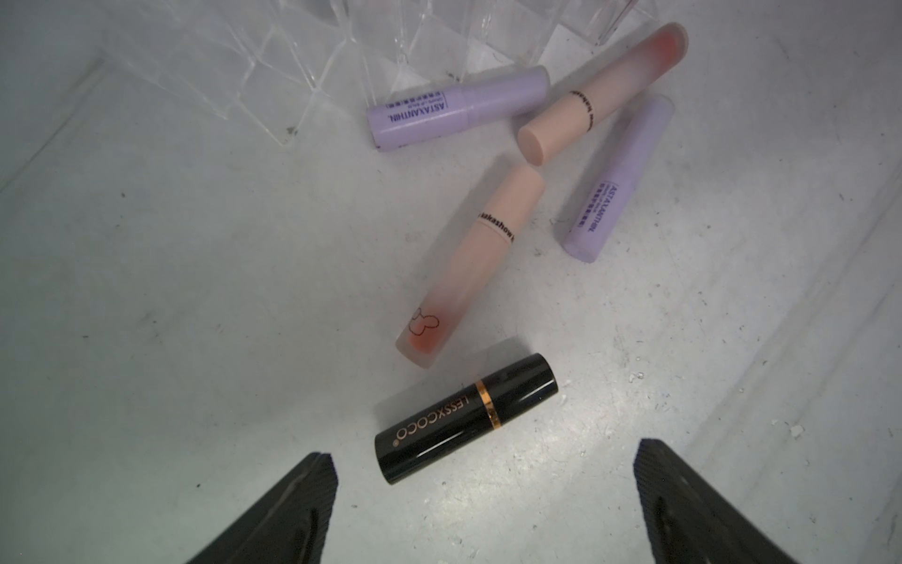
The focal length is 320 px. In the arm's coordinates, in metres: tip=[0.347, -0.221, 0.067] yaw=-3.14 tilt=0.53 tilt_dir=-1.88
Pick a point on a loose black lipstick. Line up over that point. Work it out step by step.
Loose black lipstick: at (465, 417)
Going straight down, the gripper lands at: (453, 421)
Gap right in the image ~ 0.005 m
Gap up in the image ~ 0.001 m
Image right, in the arm's axes = (cos(yaw), sin(yaw)) = (cos(-3.14), sin(-3.14)) = (-1.000, -0.002)
Image up, in the arm's axes = (-sin(yaw), cos(yaw)) = (0.002, -1.000)
Move = gap right * image right + gap up * image up = 0.005 * (-1.000, -0.002) + 0.001 * (0.002, -1.000) = (-0.005, -0.001) m
Goal = tip + move = (0.347, -0.221) + (-0.005, -0.001) = (0.342, -0.222) m
Distance to move = sqrt((-0.005)**2 + (-0.001)**2) = 0.005 m
Already lined up (within 0.02 m)? 0.005 < 0.02, so yes
